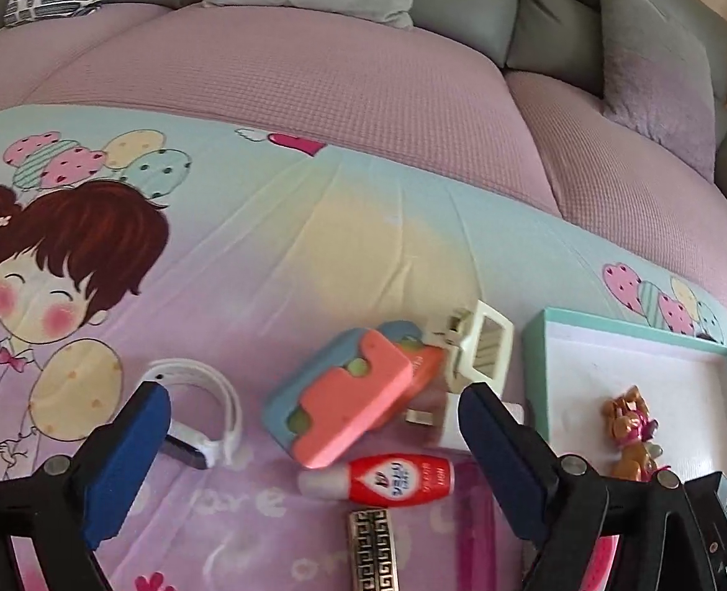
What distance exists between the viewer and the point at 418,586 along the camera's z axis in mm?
154

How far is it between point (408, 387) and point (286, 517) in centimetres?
9.2

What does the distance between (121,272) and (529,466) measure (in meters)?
0.24

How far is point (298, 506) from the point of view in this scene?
168 mm

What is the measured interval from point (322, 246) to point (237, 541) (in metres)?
0.19

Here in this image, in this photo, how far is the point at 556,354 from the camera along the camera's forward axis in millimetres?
245

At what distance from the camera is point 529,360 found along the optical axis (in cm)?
22.8

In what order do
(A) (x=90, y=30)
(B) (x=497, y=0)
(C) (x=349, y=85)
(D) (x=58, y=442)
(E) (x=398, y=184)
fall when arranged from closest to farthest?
(D) (x=58, y=442) → (E) (x=398, y=184) → (C) (x=349, y=85) → (A) (x=90, y=30) → (B) (x=497, y=0)

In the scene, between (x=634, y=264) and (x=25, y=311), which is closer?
(x=25, y=311)

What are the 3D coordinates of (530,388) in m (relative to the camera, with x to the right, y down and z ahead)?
(0.105, 0.058, 0.217)

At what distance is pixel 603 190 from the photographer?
424 mm

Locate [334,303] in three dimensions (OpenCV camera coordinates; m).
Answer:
(-0.018, 0.005, 0.232)

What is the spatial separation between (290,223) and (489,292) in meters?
0.15

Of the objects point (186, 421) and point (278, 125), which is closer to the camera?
point (186, 421)

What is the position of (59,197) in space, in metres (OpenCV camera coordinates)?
(-0.238, -0.078, 0.225)

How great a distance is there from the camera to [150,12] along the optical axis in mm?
607

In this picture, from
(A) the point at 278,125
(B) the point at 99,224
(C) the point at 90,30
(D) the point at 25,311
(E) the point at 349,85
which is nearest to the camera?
(D) the point at 25,311

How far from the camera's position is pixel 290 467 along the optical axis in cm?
17.8

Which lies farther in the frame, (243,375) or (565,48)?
(565,48)

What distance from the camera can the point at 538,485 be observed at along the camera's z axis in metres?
0.07

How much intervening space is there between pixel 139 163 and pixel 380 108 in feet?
0.86

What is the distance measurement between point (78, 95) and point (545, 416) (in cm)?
57.8

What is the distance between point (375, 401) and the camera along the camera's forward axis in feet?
0.55
